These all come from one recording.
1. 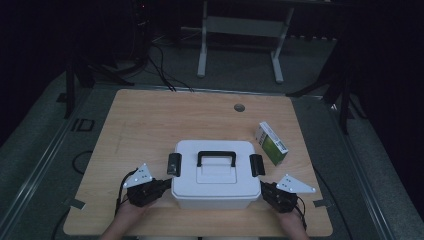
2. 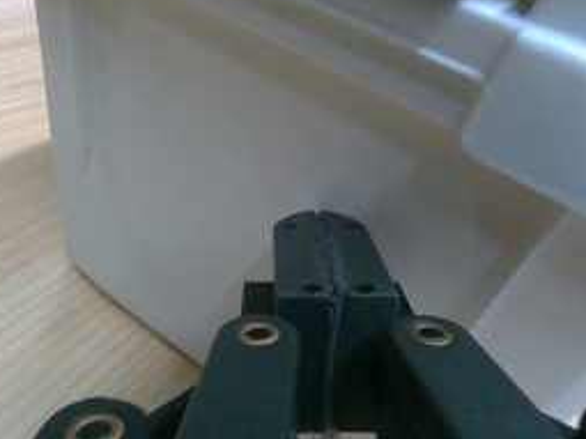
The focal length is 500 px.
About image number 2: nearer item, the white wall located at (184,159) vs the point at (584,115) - the point at (584,115)
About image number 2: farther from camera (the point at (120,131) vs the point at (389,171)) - the point at (120,131)
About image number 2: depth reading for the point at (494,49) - 7.3 centimeters
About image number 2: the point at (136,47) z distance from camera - 11.5 centimeters
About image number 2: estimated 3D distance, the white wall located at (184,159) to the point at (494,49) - 7.8 centimeters
